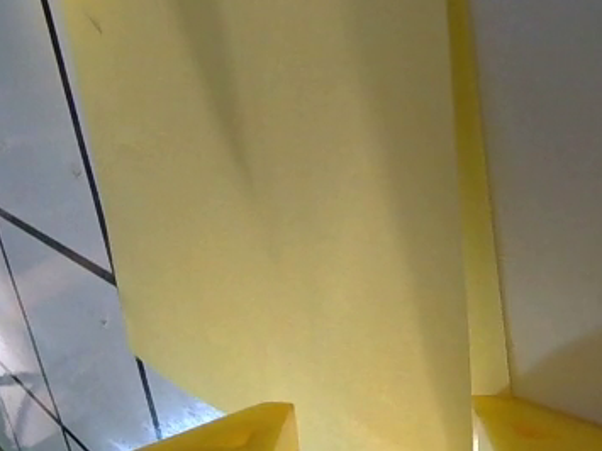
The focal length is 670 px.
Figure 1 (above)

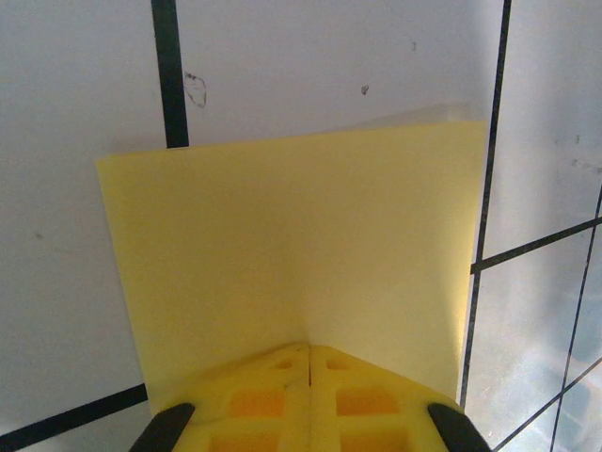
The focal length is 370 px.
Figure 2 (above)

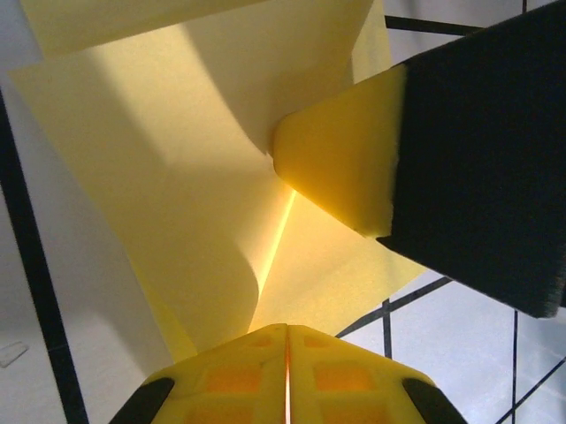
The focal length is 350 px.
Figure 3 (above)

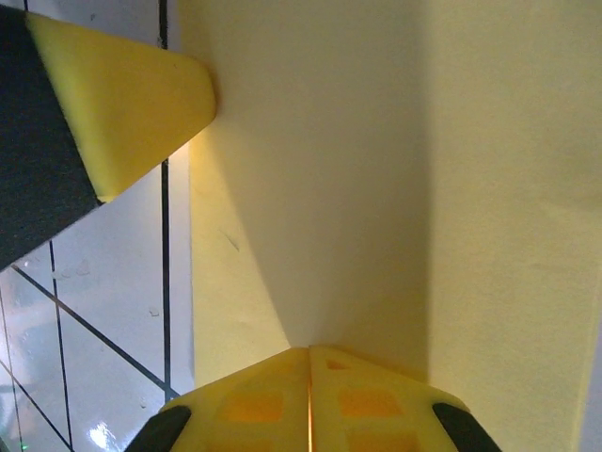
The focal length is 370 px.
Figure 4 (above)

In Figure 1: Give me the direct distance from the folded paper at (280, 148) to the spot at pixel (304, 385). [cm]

4.6 cm

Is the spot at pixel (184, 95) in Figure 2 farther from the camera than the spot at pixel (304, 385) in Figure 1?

nope

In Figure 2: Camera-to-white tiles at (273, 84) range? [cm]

7.3 cm

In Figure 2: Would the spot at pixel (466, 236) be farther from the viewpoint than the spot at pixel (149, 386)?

yep

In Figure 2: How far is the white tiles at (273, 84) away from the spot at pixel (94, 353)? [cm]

6.0 cm

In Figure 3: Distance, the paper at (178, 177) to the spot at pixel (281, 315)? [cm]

5.1 cm

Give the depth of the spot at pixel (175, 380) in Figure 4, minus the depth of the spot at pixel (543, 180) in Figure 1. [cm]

6.7 cm

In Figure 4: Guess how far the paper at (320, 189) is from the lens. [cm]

8.5 cm

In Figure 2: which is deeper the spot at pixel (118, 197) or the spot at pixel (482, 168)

the spot at pixel (482, 168)

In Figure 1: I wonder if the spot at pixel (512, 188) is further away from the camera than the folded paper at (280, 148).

nope

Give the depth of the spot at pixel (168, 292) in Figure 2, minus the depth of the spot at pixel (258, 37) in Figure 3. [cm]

-2.1 cm

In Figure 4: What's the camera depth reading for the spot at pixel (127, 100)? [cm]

7.4 cm

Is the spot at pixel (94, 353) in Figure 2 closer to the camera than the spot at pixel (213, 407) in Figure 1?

yep

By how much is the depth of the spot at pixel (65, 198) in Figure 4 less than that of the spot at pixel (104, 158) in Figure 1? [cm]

8.5 cm

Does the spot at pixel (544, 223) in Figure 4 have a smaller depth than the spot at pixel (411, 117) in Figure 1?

yep

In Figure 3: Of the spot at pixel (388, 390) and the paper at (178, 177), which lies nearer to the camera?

the spot at pixel (388, 390)

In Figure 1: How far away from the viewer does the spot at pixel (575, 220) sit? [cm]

6.9 cm

